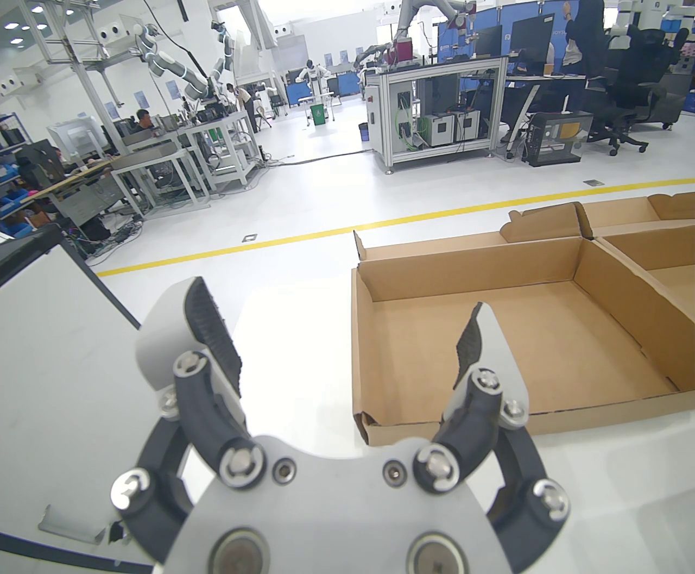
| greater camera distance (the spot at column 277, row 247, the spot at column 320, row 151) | the spot at column 320, row 151 |
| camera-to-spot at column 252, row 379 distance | 0.34 m |
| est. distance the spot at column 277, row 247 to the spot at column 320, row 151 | 2.70 m |
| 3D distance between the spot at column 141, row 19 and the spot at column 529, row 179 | 4.56 m |
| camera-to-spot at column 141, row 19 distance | 2.63 m |
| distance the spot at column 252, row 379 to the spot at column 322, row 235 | 1.93 m |
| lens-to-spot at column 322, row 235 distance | 2.18 m |
